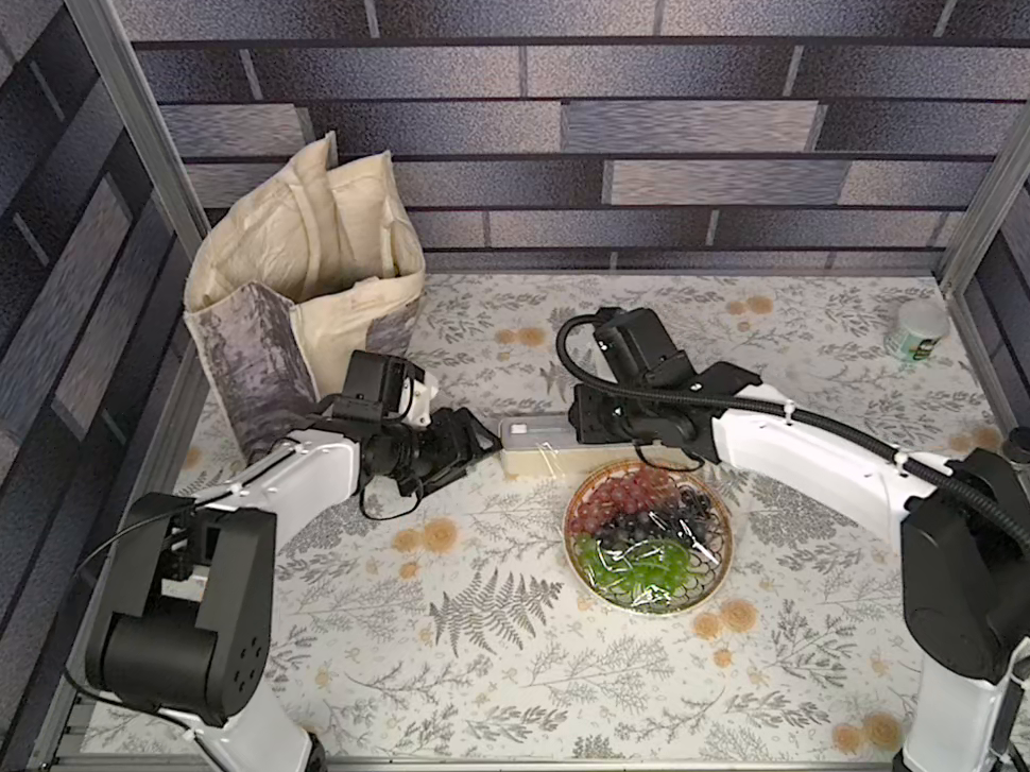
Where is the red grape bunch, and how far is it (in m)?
(615, 495), 0.931 m
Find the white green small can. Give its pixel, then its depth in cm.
(923, 322), 108.6 cm
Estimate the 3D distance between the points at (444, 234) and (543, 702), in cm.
70.1
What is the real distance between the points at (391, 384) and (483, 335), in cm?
38.7
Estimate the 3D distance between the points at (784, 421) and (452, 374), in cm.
61.0
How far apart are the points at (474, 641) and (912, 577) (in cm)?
52.0
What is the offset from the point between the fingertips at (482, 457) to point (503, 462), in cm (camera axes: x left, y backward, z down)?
-2.3, -5.6, 1.5
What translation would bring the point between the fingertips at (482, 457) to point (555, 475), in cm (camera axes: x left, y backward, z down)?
-9.0, -1.4, 2.4
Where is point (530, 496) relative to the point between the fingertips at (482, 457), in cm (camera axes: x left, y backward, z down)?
-5.7, -5.1, 5.8
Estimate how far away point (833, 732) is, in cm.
81.4
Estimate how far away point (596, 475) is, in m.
0.97
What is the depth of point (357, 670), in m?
0.85
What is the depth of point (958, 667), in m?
0.52
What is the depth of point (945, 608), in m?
0.50
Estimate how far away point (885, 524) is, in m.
0.53
